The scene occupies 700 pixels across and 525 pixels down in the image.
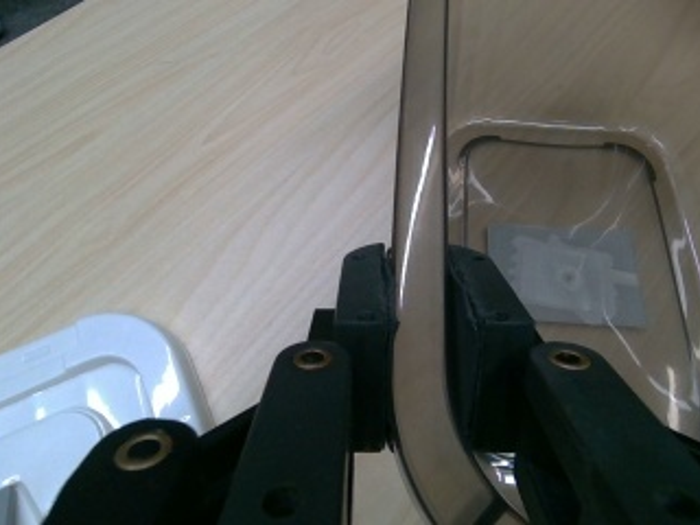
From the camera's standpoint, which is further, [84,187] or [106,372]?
[84,187]

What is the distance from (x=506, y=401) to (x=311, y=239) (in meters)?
0.176

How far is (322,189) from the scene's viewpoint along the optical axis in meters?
0.258

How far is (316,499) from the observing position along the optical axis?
0.159 ft

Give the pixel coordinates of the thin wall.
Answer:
(418, 165)

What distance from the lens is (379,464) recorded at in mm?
193

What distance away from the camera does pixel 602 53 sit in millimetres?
294

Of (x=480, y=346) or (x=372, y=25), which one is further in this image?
(x=372, y=25)

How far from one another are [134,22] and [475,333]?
353 millimetres

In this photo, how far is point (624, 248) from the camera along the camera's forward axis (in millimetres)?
230

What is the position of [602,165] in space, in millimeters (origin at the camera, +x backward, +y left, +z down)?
(-255, -140, -54)

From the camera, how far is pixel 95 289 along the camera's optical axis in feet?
0.780

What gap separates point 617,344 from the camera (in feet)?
0.683

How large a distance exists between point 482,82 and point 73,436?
281mm

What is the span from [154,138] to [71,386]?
0.144m

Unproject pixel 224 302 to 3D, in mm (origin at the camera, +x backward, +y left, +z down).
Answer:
(-230, 60, 19)

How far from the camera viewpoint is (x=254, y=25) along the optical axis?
12.76 inches

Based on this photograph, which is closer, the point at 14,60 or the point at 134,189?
the point at 134,189
